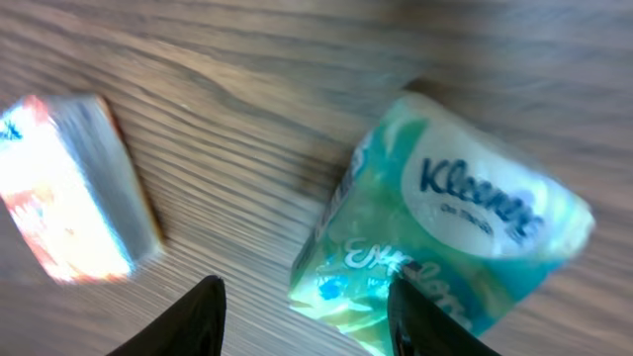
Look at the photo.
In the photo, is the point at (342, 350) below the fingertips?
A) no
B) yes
B) yes
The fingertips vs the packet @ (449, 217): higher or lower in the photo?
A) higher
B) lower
B) lower
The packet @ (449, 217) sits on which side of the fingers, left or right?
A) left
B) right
B) right
